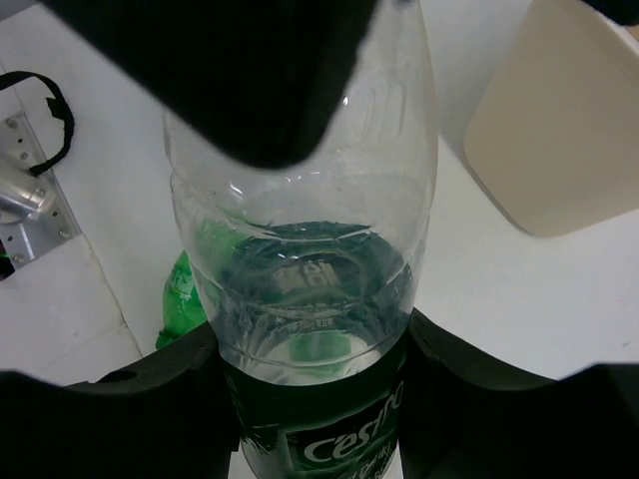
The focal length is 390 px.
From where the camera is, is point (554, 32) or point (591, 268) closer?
point (554, 32)

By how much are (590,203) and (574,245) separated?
0.15 meters

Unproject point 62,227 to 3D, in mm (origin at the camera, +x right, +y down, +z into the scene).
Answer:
(-329, -22, 485)

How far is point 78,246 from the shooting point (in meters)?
0.48

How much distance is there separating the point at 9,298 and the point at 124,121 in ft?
0.86

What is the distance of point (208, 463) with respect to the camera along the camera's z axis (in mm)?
87

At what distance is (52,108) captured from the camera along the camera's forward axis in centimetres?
52.3

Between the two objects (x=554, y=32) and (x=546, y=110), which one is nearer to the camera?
(x=554, y=32)

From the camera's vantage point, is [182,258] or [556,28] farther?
[182,258]

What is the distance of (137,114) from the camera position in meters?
0.53

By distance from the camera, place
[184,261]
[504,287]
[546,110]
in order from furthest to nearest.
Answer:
[504,287], [184,261], [546,110]

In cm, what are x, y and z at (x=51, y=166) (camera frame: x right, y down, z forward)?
(-35.8, -10.2, 50.5)

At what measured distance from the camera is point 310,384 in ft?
0.28

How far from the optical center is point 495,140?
0.41 meters

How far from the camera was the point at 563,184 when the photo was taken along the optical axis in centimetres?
35.9

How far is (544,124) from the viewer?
33.1 centimetres

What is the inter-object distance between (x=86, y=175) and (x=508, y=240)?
1.776ft

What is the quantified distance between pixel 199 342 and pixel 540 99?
1.102ft

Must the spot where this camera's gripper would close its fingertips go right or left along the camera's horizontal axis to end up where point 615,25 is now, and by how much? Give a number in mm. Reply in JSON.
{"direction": "right", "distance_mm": 179}

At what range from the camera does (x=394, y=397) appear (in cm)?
10.4

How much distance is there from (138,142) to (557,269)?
21.79 inches

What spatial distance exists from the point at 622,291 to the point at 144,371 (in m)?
0.55

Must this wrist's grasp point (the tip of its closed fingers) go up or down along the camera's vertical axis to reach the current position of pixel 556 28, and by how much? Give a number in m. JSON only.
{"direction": "up", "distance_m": 0.172}

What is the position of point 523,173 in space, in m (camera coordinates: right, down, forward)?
(0.201, -0.073, 0.398)

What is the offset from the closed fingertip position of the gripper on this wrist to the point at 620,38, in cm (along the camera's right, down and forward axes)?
(18.1, -14.6, 8.7)

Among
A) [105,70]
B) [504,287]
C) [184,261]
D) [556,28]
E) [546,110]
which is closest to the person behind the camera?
[556,28]

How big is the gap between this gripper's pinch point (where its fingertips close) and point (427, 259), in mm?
347
